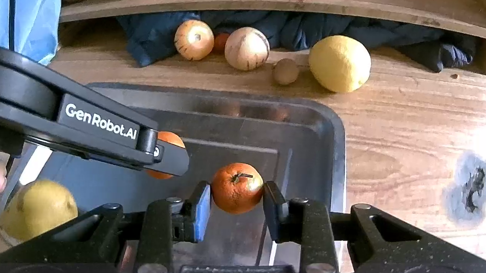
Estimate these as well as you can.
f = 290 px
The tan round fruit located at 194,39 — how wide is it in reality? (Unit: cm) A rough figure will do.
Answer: roughly 5 cm
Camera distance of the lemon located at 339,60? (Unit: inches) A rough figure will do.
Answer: roughly 10 in
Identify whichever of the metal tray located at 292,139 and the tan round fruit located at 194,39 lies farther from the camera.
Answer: the tan round fruit
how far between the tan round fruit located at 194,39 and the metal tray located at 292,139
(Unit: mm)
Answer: roughly 161 mm
